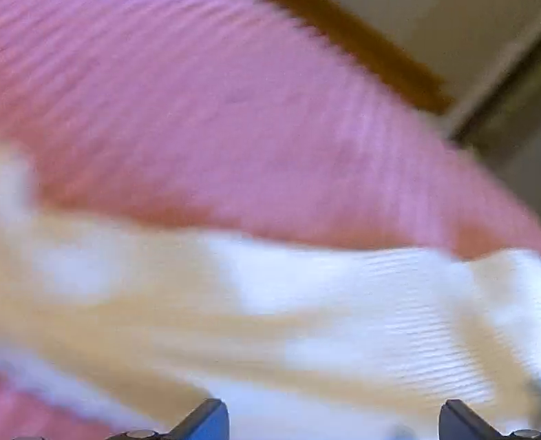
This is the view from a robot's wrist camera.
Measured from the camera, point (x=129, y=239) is two hundred three millimetres away.
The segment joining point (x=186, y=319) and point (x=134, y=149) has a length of ninety-two millimetres.
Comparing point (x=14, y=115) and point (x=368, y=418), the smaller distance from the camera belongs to point (x=368, y=418).
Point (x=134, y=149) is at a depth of two hundred thirty-nine millimetres.
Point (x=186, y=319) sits one hundred ninety millimetres from the camera.
